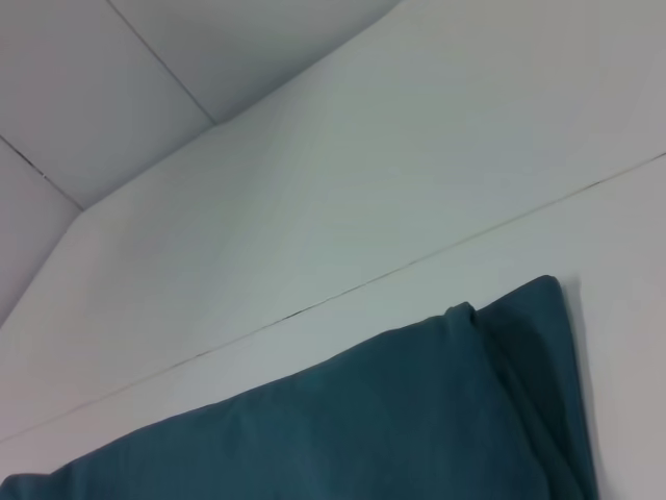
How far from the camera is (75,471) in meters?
0.568

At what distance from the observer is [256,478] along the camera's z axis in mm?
414

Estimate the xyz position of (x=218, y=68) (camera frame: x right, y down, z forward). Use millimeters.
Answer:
(-192, -293, 1008)

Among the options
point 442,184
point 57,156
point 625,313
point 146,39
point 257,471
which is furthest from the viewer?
point 57,156

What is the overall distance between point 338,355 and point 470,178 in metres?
0.179

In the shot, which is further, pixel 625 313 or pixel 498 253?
pixel 498 253

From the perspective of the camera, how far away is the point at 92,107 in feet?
3.619

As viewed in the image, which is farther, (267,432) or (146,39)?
(146,39)

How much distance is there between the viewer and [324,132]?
0.764 m

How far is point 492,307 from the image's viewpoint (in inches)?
14.91

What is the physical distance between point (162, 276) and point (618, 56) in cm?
54.3

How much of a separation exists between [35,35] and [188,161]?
31.4 cm

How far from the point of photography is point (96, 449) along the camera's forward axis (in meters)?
0.572

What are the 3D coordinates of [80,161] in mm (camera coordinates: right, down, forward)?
(-483, -170, 1191)

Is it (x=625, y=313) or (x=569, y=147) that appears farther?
(x=569, y=147)

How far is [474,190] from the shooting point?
488 mm

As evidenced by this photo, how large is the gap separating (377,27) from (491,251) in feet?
1.902

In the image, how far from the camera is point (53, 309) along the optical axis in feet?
3.122

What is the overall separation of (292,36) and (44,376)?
1.917 feet

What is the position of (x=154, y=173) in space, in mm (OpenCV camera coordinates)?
(-327, -141, 1125)

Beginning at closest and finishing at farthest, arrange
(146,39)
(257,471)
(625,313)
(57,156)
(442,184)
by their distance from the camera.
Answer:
(625,313)
(257,471)
(442,184)
(146,39)
(57,156)

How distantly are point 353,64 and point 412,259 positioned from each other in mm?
477

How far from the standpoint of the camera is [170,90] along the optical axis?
1.050 metres
